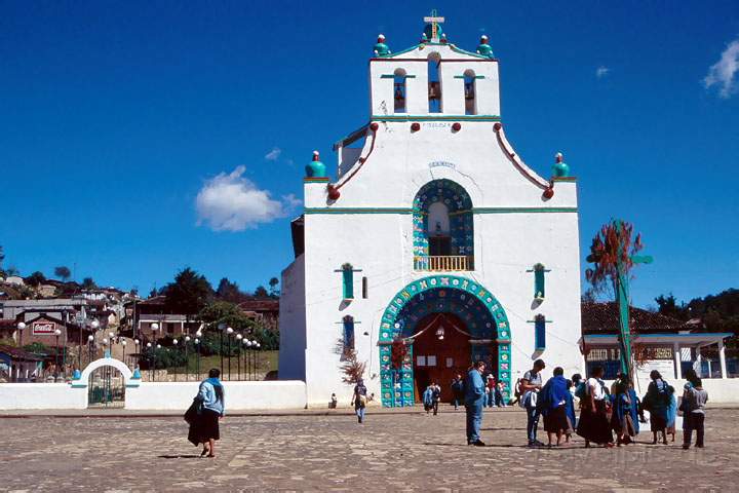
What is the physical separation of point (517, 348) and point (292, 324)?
8871 millimetres

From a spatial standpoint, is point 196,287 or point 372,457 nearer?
point 372,457

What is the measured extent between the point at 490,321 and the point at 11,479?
21.4 metres

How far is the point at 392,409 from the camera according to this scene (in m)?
28.6

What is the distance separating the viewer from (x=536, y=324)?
30.3 metres

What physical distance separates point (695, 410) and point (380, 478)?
6.27 meters

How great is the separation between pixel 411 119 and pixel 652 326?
14.2m

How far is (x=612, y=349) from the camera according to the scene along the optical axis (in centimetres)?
3394

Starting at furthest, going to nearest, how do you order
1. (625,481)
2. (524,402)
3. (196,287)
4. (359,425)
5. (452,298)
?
(196,287) > (452,298) > (359,425) > (524,402) > (625,481)

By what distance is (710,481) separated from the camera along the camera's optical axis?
10008 millimetres

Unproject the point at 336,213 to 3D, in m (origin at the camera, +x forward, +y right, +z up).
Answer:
(30.22, -1.17, 1.17)

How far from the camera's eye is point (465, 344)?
100 ft

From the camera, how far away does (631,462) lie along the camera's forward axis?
12125mm

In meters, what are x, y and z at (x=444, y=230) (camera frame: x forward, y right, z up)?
(31.19, 2.72, 0.57)

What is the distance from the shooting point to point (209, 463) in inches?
485

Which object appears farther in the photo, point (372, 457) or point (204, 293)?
point (204, 293)

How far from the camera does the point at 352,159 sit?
3572cm

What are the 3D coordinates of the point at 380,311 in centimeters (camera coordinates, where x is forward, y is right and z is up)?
(2998, 37, -226)

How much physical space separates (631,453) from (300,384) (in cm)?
1732

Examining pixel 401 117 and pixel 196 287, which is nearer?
pixel 401 117

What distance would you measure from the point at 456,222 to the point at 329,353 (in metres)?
6.55

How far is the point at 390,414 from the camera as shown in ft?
86.8

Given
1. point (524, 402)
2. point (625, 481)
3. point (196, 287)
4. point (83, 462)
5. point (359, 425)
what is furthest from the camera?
point (196, 287)
